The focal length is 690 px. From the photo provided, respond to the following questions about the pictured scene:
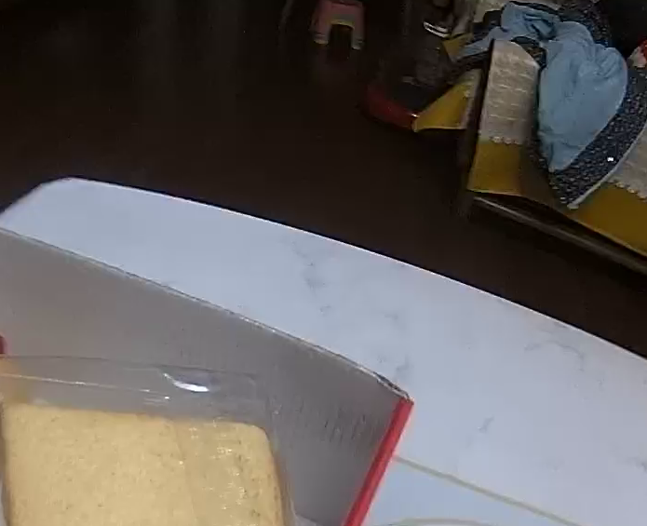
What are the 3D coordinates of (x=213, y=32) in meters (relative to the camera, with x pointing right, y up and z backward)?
(-0.458, 1.096, -3.116)

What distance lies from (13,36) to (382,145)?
1.725 m

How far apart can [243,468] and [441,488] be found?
269mm

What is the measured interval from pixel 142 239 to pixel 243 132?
1.848 metres

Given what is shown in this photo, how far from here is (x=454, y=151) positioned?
2471mm

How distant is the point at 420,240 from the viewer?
1952 mm

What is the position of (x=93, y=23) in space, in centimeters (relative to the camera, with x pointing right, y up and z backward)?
(-100.7, 117.4, -303.5)

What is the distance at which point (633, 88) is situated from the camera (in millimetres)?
1652

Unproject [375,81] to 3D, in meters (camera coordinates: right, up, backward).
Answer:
(0.222, 0.706, -2.639)

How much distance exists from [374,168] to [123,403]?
214.4cm

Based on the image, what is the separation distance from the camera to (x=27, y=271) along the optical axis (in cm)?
32.0

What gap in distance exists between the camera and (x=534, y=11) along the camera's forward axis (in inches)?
80.79

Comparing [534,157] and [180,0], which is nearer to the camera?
[534,157]

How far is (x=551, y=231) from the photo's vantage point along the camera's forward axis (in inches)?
76.66

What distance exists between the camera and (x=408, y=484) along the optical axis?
38.1cm

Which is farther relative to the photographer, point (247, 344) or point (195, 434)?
point (247, 344)

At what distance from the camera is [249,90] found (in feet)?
8.558

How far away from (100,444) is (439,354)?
0.362m

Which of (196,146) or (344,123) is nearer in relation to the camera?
(196,146)

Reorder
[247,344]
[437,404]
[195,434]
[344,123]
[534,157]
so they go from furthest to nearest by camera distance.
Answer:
[344,123], [534,157], [437,404], [247,344], [195,434]

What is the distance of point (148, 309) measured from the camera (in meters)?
0.308

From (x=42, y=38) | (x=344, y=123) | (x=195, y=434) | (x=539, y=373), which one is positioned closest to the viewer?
(x=195, y=434)

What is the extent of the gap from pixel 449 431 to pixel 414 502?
63mm
